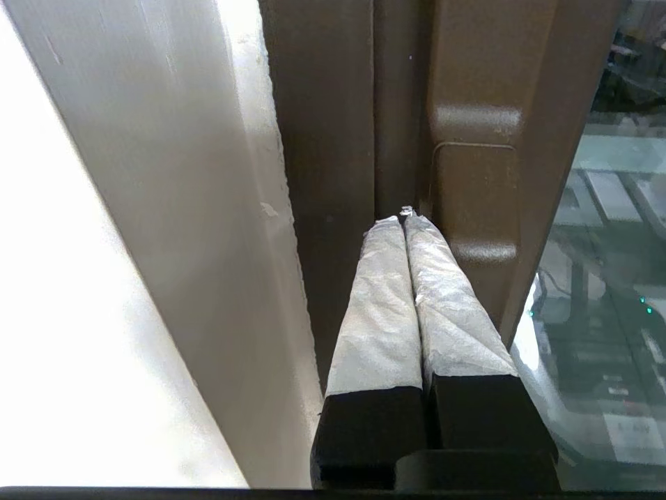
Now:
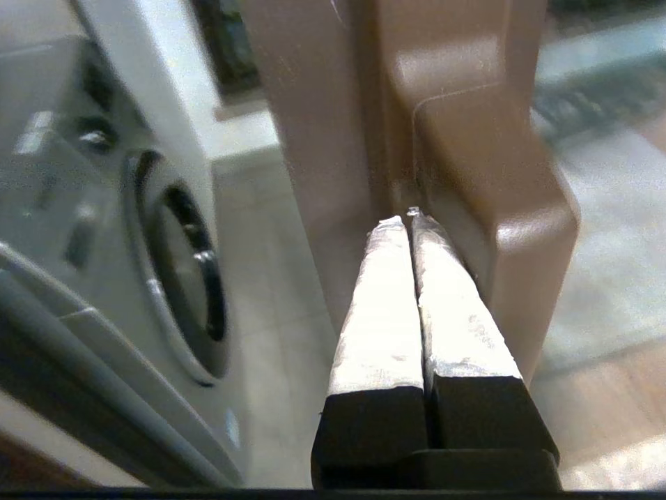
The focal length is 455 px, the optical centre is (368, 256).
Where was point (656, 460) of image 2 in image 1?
out of view
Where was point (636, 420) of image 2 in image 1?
out of view
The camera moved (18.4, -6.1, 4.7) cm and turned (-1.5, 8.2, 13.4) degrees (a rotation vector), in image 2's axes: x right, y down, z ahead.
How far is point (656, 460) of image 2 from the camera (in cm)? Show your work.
Same point in image 1: out of view, so can't triangulate
Depth by eye ≈ 107.0 cm
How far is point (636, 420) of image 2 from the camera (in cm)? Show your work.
Same point in image 1: out of view, so can't triangulate
Depth by eye ≈ 113.9 cm
